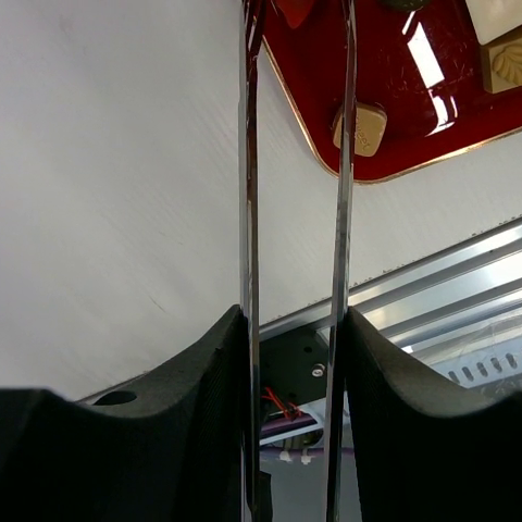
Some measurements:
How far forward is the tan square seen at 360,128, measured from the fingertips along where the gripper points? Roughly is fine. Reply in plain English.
111 mm.
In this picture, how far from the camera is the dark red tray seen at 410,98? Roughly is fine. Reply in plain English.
The dark red tray seen at 410,98 sits about 217 mm away.
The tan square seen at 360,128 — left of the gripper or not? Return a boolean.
false
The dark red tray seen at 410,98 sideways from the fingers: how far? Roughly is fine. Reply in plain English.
60 mm right, more or less.
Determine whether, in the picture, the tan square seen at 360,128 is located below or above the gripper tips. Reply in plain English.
In the picture, the tan square seen at 360,128 is above the gripper tips.
